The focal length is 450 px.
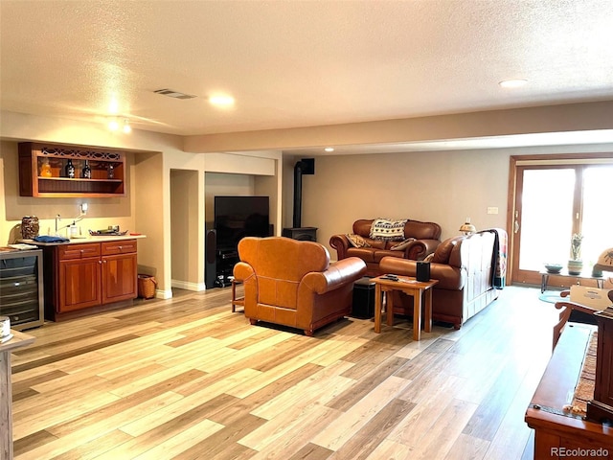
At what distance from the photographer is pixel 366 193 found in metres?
9.05

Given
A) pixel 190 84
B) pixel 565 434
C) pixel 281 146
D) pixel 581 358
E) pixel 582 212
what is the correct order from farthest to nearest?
pixel 582 212 > pixel 281 146 > pixel 190 84 > pixel 581 358 > pixel 565 434

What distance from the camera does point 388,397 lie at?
3299 millimetres

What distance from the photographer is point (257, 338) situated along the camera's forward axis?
15.2ft

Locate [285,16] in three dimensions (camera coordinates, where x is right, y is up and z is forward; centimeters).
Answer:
(-9, 97, 204)

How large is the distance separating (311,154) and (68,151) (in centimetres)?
488

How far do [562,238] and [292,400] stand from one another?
596 centimetres

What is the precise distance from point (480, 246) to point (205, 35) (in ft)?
14.1

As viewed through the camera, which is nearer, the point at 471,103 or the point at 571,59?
the point at 571,59

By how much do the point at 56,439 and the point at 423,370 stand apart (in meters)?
2.75

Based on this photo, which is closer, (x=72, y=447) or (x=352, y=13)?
(x=352, y=13)

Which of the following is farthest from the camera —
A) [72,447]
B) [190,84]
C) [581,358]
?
[190,84]

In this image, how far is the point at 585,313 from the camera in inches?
122

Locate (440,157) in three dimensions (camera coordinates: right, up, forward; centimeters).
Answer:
(245, 132, 820)

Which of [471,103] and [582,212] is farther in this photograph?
[582,212]

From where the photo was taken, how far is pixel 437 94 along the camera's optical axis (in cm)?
358

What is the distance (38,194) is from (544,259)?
294 inches

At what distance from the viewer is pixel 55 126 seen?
4961 mm

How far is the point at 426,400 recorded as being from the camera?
3.27m

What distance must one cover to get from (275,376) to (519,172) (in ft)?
19.2

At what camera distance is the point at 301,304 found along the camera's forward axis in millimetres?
4684

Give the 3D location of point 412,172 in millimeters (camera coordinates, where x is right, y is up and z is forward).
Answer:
(2013, 1084, 8523)

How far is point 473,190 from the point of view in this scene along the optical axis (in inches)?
312
